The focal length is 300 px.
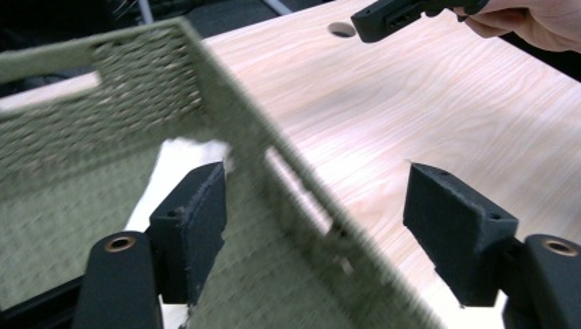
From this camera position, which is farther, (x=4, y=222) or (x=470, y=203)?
(x=4, y=222)

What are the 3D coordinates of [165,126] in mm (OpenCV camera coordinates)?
(-146, -44, 344)

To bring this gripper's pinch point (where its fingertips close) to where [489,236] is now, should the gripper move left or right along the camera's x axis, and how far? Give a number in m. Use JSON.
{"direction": "right", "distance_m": 0.037}

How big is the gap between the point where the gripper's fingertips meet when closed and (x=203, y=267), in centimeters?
5.2

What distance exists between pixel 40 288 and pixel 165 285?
0.251 metres

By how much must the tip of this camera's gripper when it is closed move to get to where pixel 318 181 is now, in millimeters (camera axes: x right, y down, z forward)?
(8, 3, 70)

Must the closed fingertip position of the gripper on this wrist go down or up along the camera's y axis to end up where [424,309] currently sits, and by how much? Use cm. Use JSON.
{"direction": "down", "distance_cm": 6.4}

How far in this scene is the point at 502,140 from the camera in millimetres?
388

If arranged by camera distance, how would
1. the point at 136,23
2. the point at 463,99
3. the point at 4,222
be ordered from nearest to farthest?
the point at 4,222
the point at 463,99
the point at 136,23

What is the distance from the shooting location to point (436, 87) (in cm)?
43.9

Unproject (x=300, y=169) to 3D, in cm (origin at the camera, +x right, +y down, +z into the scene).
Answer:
(0.6, 0.3, 19.0)

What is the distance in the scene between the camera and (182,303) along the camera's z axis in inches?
2.84

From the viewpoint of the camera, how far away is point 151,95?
31.5 cm

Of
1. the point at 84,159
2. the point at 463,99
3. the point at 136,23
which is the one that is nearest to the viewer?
the point at 84,159

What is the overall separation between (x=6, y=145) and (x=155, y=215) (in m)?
0.309

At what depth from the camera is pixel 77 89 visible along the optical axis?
37.7cm

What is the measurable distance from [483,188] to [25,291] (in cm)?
45.1

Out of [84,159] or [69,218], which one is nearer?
[69,218]

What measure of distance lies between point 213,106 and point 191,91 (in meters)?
0.045

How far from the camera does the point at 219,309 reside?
0.791 ft

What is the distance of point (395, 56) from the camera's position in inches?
18.70

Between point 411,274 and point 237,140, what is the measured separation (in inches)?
8.15

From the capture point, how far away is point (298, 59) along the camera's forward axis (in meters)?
0.446

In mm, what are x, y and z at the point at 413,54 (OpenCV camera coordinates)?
(200, -181, 485)

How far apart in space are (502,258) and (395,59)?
0.459m

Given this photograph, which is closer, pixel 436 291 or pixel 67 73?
pixel 436 291

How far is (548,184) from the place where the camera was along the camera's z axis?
352 millimetres
